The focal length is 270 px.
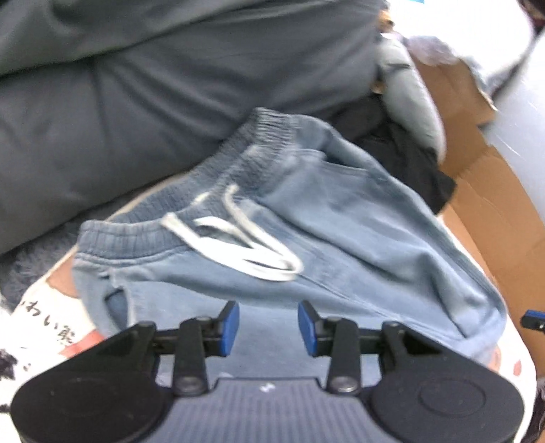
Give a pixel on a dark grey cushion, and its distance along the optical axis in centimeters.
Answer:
(128, 101), 20.9 centimeters

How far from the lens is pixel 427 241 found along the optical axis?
36.0 cm

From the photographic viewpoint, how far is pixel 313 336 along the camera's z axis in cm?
9.5

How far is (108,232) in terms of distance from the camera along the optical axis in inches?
8.89

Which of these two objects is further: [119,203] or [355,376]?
[119,203]

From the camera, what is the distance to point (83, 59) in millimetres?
142

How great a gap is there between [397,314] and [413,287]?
0.06 meters

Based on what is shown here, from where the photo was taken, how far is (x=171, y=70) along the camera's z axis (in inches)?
9.07

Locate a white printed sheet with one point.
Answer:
(32,335)

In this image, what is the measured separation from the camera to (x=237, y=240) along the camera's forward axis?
290mm

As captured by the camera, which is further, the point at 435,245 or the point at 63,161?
the point at 435,245

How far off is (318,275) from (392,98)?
0.33 meters

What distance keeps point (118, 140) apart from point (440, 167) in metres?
0.74

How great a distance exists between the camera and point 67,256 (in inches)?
8.68

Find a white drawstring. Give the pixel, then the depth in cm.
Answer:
(241, 250), 28.1 cm

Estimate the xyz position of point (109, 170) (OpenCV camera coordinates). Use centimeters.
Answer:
(-16.6, -5.5, 22.8)

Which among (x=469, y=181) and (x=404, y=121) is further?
(x=469, y=181)

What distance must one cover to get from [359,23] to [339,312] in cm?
41.8

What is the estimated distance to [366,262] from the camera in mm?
334

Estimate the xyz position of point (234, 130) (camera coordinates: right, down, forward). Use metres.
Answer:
(-0.048, -0.115, 0.313)
